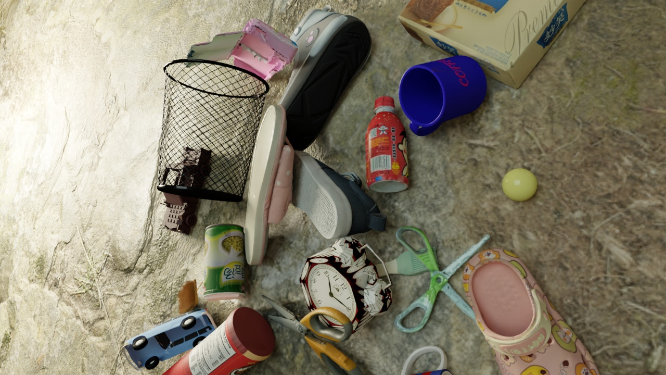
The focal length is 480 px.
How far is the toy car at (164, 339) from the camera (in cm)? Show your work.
Edges: (128, 360), (212, 318)
Real size across the line of sight: about 15.9 cm
Size in the image = sqrt((212 - 128)^2 + (360 - 318)^2) = 94 px
Distance from the camera = focal length * real size / size in the image = 480 * 15.9 / 94 = 81.2 cm
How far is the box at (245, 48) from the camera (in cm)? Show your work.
Edges: (192, 45), (280, 70)
Real size across the line of sight: about 15.2 cm
Size in the image = sqrt((280 - 192)^2 + (70 - 45)^2) = 91 px
Distance from the camera = focal length * real size / size in the image = 480 * 15.2 / 91 = 80.2 cm
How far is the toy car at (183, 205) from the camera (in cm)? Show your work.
Edges: (192, 148), (170, 230)
Real size across the line of sight: about 16.4 cm
Size in the image = sqrt((192 - 170)^2 + (230 - 148)^2) = 85 px
Distance from the camera = focal length * real size / size in the image = 480 * 16.4 / 85 = 92.6 cm
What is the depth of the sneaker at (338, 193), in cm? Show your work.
Edges: (295, 151), (371, 230)
Real size across the line of sight: about 16.3 cm
Size in the image = sqrt((371 - 295)^2 + (230 - 151)^2) = 110 px
Distance from the camera = focal length * real size / size in the image = 480 * 16.3 / 110 = 71.1 cm
